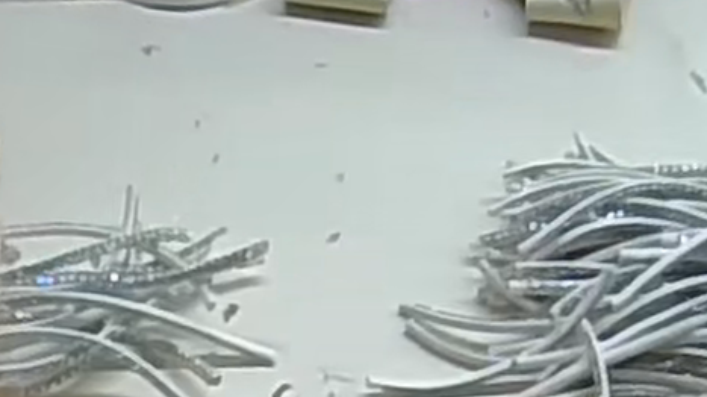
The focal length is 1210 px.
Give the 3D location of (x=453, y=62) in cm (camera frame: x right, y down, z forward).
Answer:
(5.4, -7.3, 65.0)

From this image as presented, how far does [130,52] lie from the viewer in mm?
649

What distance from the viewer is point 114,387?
49.5cm

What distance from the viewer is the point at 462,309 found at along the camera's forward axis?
0.53 m

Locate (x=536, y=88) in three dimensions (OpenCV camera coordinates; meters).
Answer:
(0.097, -0.058, 0.637)

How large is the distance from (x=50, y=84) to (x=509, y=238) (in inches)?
9.92

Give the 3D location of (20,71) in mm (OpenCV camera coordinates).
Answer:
(-172, -65, 625)

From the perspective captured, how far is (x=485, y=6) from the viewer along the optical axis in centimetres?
69.8

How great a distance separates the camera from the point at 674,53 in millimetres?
665

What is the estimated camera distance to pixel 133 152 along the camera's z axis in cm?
59.0

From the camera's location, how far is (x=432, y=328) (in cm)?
52.1

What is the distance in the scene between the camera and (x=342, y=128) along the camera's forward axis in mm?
612

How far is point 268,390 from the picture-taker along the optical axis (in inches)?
19.51
